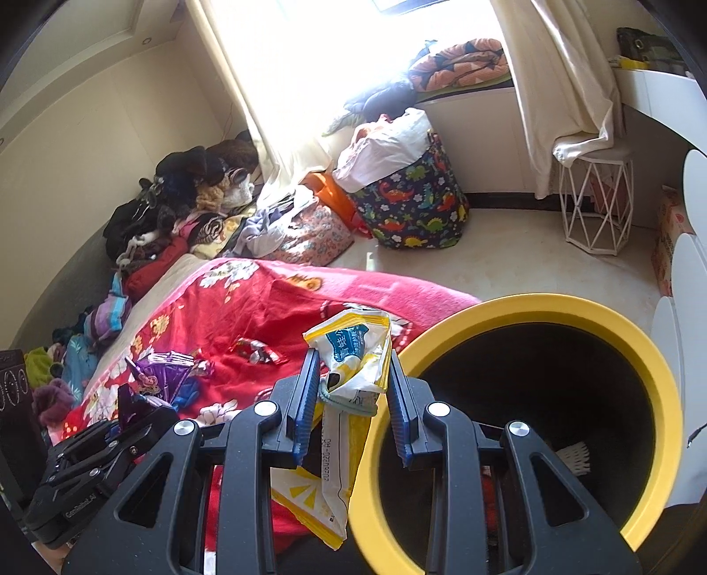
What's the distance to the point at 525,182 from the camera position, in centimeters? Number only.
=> 107.1
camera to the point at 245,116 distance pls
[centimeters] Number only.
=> 156.1
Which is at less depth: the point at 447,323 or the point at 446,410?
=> point at 446,410
